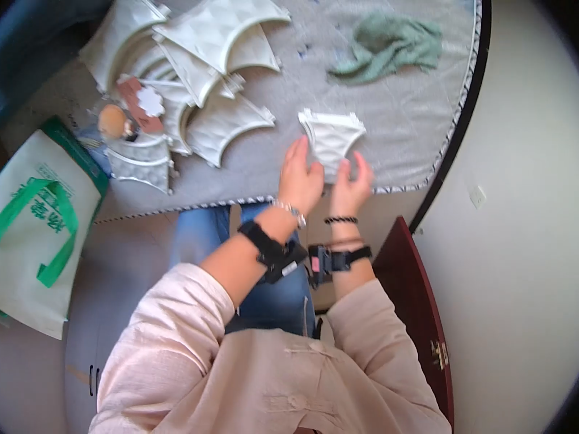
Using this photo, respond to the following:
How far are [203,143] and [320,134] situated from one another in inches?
7.64

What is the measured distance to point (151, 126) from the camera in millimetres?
263

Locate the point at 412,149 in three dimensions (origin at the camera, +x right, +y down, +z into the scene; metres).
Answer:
(0.268, -0.146, 0.410)

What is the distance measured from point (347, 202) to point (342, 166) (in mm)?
64

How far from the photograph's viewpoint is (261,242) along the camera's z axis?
0.264 m

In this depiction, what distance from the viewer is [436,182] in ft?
3.377

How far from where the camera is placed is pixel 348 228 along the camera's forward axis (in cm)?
35.8

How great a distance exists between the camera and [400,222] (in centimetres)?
124.7

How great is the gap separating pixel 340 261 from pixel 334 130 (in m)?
0.214

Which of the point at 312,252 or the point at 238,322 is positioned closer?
the point at 312,252

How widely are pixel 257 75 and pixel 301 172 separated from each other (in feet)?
0.531

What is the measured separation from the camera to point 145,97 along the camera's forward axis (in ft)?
0.712

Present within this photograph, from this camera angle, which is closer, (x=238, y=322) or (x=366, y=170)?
(x=366, y=170)

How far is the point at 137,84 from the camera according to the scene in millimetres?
197

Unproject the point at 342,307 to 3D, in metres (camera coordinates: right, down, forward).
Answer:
(0.086, 0.142, 0.323)

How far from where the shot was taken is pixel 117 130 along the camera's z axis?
9.54 inches

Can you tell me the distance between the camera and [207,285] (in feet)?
0.736

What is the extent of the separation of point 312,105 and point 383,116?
137mm

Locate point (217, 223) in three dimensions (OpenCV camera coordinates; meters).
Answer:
(-0.175, 0.014, 0.524)

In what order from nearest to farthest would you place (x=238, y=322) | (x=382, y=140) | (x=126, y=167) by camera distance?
(x=126, y=167) → (x=382, y=140) → (x=238, y=322)

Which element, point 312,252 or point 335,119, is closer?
point 335,119

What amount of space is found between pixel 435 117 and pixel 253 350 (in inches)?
19.63

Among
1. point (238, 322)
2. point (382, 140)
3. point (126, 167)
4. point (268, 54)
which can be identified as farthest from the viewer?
point (238, 322)
